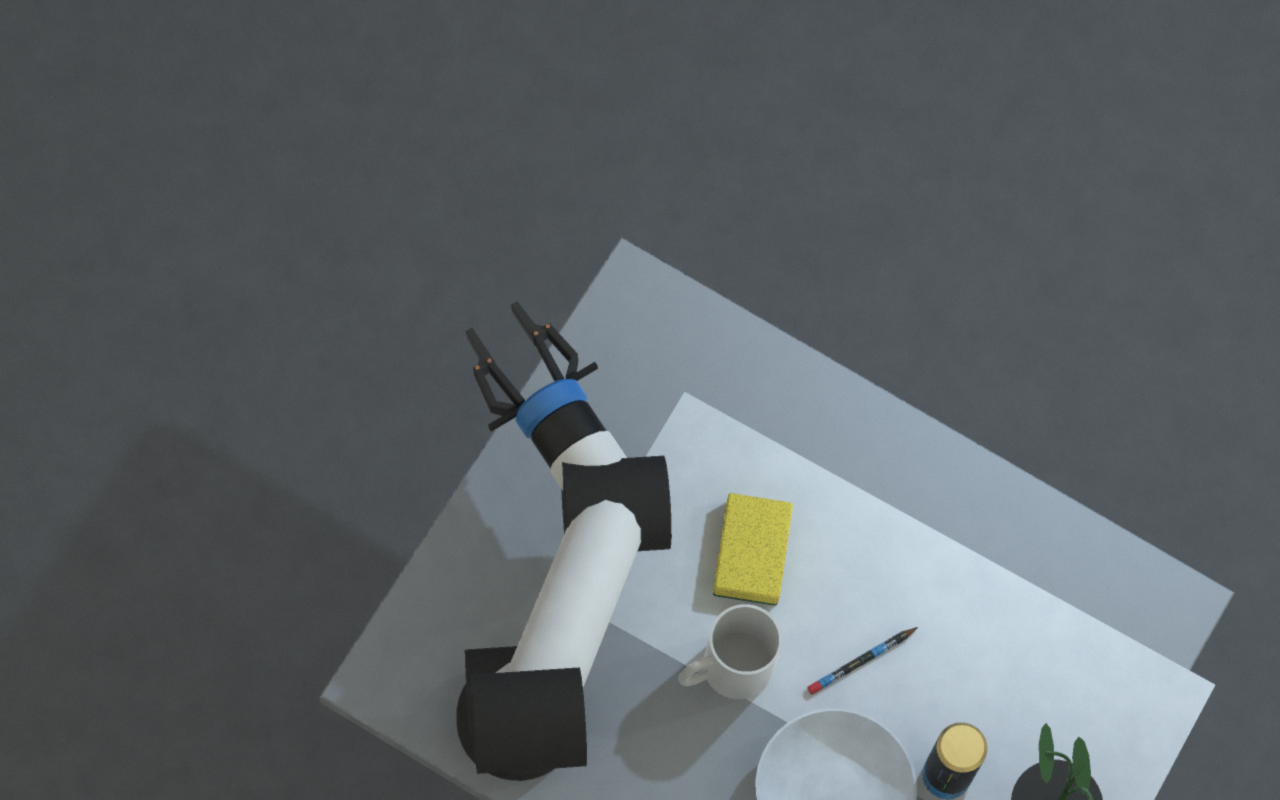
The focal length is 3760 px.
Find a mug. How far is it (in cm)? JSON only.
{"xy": [738, 653], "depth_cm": 404.9}
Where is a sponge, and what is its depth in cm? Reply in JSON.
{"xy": [752, 549], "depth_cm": 405.9}
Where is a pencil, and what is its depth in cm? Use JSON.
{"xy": [860, 661], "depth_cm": 404.7}
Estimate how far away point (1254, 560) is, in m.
4.814
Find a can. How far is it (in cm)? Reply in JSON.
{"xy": [954, 760], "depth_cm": 388.8}
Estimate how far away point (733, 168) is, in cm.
495.6
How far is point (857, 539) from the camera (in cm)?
410.2
